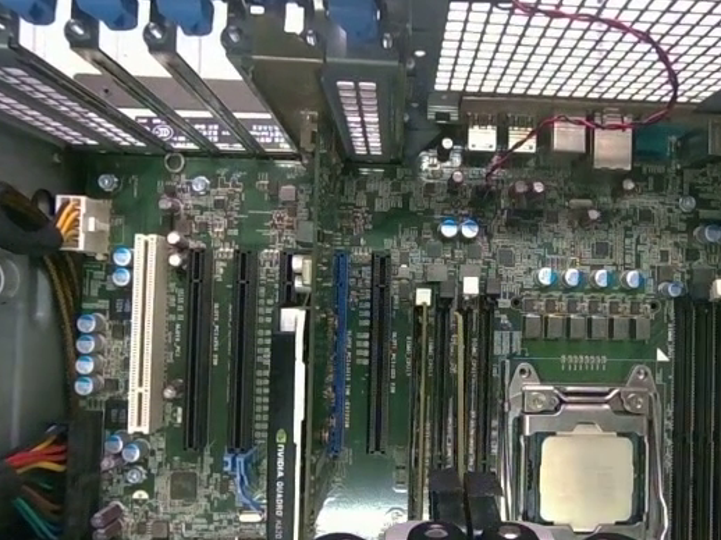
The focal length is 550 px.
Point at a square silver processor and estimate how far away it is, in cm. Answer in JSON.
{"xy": [588, 482], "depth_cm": 25.0}
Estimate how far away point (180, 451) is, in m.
0.248
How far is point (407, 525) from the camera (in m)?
0.118
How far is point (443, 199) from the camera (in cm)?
25.8
